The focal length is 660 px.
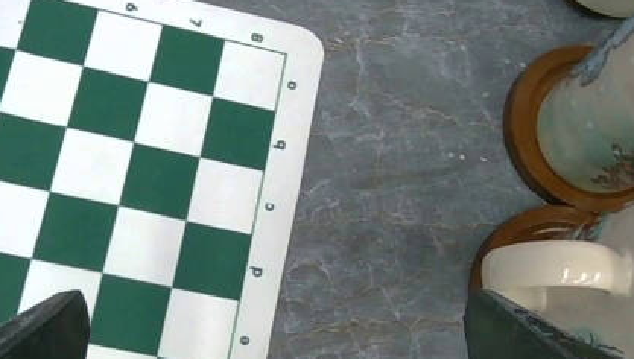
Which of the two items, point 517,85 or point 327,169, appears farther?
point 517,85

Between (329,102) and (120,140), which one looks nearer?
(120,140)

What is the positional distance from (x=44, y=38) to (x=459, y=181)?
0.25 metres

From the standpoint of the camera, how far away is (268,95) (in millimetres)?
386

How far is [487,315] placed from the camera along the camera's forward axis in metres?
0.13

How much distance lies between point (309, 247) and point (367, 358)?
6.9 centimetres

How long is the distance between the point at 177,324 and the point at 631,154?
250 mm

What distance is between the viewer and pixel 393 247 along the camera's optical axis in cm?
37.7

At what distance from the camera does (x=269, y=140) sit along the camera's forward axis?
0.38 meters

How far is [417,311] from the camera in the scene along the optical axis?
370 mm

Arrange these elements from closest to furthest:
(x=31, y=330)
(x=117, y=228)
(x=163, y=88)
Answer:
(x=31, y=330)
(x=117, y=228)
(x=163, y=88)

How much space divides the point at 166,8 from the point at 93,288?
0.547ft

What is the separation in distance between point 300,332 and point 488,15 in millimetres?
235

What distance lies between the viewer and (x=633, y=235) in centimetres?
26.2

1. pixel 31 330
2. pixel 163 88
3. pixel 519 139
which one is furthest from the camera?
pixel 519 139

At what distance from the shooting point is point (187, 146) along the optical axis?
1.203 feet

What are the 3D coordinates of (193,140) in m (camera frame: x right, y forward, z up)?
(-0.069, 0.368, 0.021)

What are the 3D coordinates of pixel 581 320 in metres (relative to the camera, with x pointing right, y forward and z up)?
(0.116, 0.292, -0.062)

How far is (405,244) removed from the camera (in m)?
0.38

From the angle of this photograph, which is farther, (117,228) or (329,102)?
(329,102)

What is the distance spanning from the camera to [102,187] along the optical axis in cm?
35.0

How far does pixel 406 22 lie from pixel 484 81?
0.06m

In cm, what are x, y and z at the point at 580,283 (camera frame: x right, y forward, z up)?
(9.9, 25.0, -3.9)
